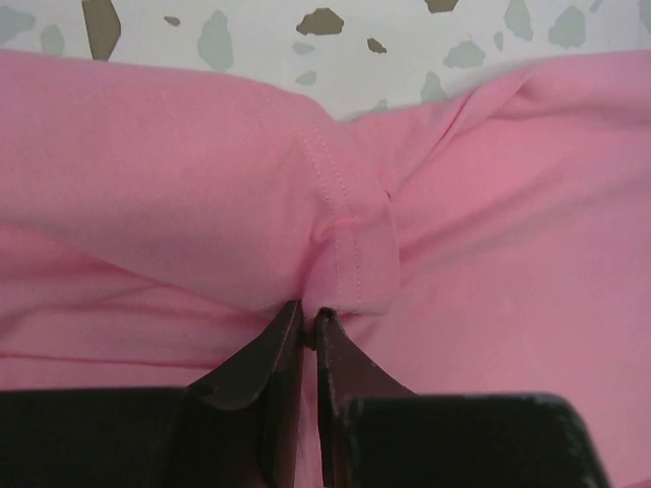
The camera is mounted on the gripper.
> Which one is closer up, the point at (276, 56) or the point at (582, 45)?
The point at (276, 56) is in front.
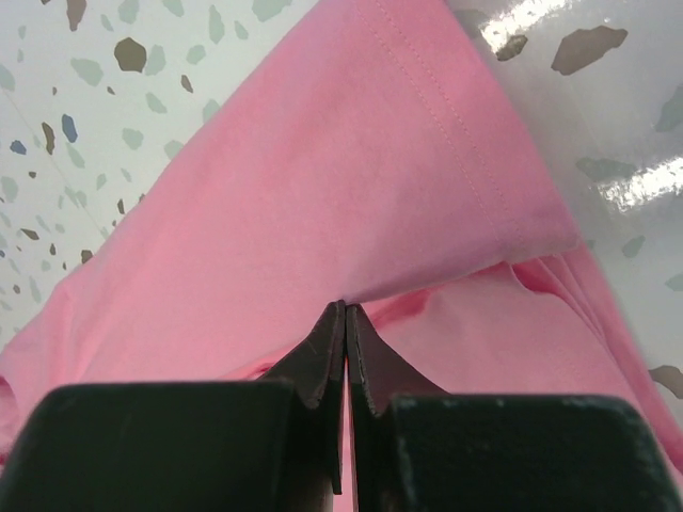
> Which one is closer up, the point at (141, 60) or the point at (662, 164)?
The point at (662, 164) is in front.
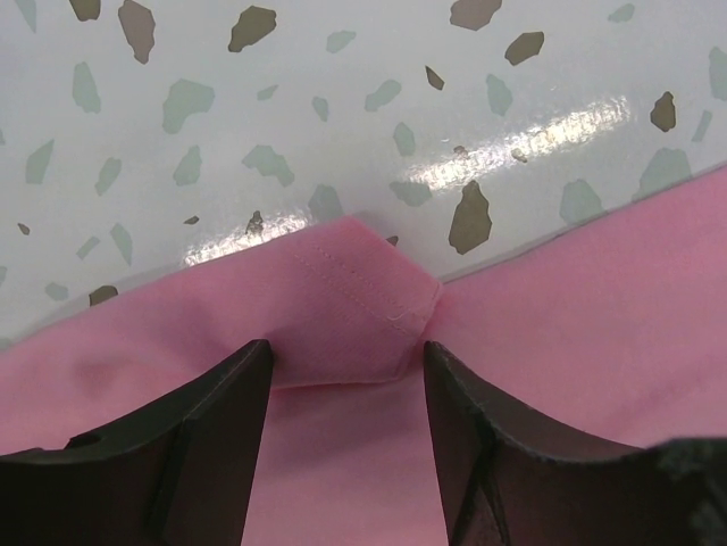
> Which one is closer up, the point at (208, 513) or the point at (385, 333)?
The point at (208, 513) is in front.
